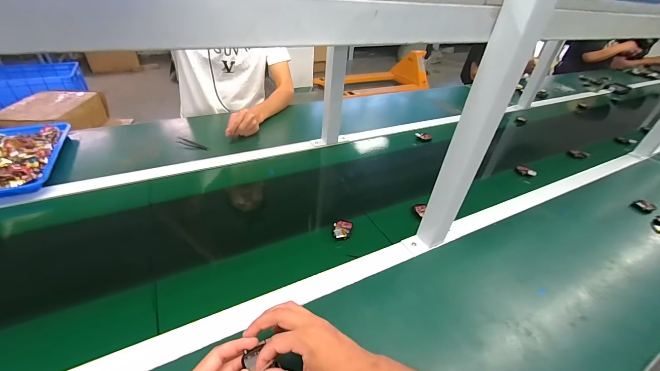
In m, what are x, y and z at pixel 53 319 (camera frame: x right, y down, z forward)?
(-0.517, 0.251, 0.528)

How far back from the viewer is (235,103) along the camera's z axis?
1024 millimetres

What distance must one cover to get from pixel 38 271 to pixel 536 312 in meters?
1.298

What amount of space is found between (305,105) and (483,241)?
31.15 inches

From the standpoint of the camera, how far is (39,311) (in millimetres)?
840

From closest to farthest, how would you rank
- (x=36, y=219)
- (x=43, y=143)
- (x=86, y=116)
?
(x=43, y=143) → (x=36, y=219) → (x=86, y=116)

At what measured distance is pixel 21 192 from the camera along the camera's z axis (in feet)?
1.863

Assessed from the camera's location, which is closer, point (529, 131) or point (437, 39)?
point (437, 39)

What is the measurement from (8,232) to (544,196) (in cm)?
197.5

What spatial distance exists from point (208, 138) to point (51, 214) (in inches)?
29.26

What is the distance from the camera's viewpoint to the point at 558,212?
64.3 centimetres

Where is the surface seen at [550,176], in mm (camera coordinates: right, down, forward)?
(705, -29, 906)

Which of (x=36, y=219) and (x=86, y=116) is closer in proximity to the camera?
(x=36, y=219)

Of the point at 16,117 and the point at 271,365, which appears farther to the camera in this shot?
the point at 16,117

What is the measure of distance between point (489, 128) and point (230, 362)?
45.6 centimetres

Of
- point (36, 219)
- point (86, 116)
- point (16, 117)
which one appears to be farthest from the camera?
point (86, 116)

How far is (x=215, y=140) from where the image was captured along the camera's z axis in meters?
1.033

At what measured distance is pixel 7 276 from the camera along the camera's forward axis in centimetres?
80.9

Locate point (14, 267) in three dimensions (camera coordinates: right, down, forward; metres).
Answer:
(-0.925, 0.241, 0.828)

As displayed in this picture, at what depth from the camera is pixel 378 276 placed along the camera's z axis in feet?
1.642

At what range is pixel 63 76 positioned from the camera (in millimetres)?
2052

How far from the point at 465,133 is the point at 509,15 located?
0.151 meters

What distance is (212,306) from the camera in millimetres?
552
